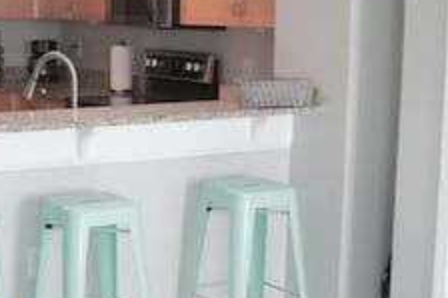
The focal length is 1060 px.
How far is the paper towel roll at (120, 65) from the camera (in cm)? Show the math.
Edges: (121, 42), (120, 94)
Real size ~ 31.0 cm
Size in the image = sqrt((121 - 120)**2 + (94 - 42)**2) = 52 px
Depth = focal length * real size / size in the image = 1060 * 31.0 / 52 = 631.9 cm
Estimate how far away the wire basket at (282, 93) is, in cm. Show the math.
Edges: (236, 94), (318, 92)
Real size ~ 32.7 cm
Size in the image = sqrt((318 - 236)**2 + (94 - 92)**2) = 82 px
Depth = focal length * real size / size in the image = 1060 * 32.7 / 82 = 422.7 cm
